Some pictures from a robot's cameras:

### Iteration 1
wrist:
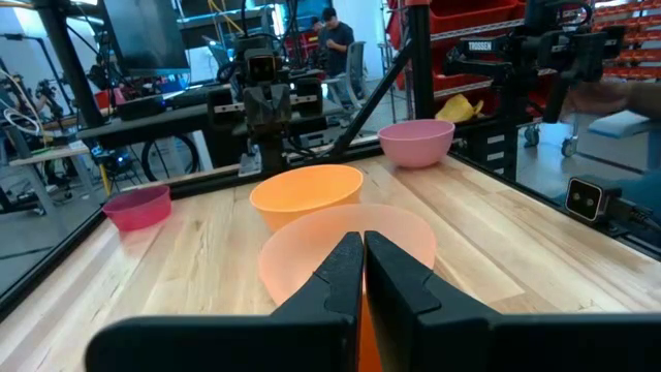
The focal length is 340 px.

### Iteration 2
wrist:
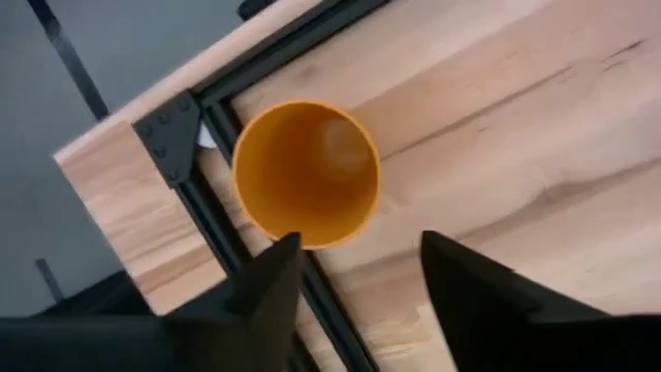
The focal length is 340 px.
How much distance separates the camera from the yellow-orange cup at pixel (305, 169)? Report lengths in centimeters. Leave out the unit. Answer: 25.6
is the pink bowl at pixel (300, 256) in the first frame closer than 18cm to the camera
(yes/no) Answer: no
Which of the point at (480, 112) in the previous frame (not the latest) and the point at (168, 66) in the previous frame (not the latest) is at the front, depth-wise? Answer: point at (168, 66) in the previous frame (not the latest)
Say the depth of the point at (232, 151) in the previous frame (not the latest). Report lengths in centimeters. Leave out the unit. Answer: 103.5
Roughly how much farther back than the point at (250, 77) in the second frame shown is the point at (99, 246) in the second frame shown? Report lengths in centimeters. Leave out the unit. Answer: 106.4
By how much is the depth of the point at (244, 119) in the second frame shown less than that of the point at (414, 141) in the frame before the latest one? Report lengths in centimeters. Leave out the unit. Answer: 33.9
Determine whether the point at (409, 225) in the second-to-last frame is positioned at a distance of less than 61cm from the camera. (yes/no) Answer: yes
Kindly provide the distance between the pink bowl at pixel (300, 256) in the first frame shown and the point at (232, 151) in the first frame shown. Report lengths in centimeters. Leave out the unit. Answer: 73.1
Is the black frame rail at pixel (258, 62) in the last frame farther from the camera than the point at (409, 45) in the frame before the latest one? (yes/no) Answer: no
